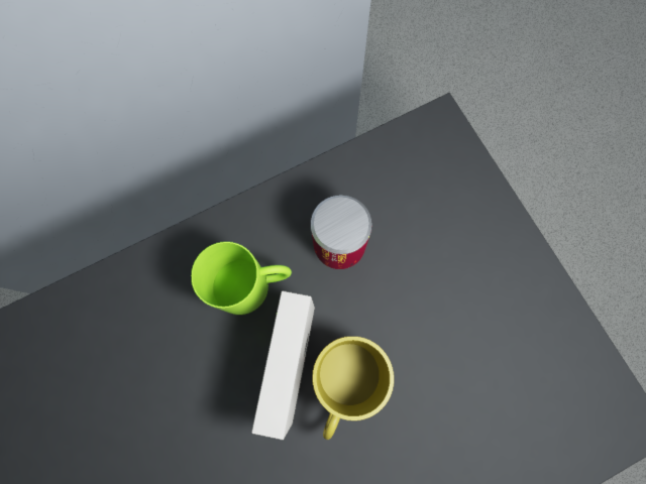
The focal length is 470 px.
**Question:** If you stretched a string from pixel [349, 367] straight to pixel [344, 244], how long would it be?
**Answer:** 180mm

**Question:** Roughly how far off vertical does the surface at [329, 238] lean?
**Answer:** 90°

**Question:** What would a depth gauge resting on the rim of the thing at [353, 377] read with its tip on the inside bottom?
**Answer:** 105mm

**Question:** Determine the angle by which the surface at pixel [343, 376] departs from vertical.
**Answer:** 90°

